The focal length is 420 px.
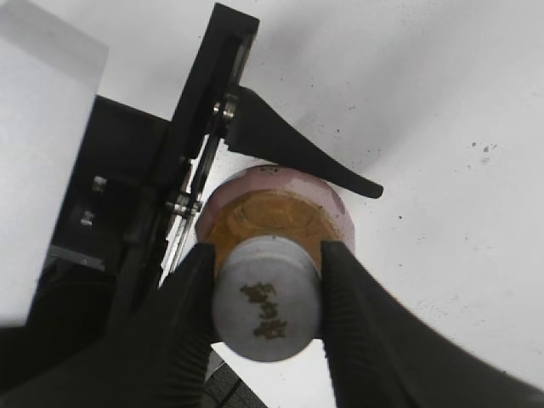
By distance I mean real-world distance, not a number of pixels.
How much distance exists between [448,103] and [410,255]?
4.55 inches

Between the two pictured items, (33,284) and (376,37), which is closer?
(33,284)

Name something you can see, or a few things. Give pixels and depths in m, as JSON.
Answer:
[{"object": "cap", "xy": [266, 307], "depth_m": 0.108}]

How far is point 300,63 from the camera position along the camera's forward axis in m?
0.30

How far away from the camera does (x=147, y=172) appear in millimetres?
146

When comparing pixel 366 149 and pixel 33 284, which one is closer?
pixel 33 284

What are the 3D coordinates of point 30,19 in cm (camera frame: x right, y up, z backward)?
(-5.1, 3.5, -8.7)

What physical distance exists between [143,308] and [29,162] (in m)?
0.04

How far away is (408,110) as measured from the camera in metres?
0.30

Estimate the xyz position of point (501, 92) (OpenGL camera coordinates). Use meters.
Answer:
(0.159, 0.067, -0.295)

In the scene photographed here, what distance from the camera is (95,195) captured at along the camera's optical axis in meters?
0.14

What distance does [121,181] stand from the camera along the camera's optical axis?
13.8 cm

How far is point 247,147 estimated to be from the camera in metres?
0.16

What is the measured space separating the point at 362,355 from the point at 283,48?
26.1 centimetres

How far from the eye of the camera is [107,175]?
0.14 meters

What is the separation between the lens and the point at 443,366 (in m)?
0.06

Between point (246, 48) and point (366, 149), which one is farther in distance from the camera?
point (366, 149)

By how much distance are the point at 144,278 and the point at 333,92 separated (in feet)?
0.65
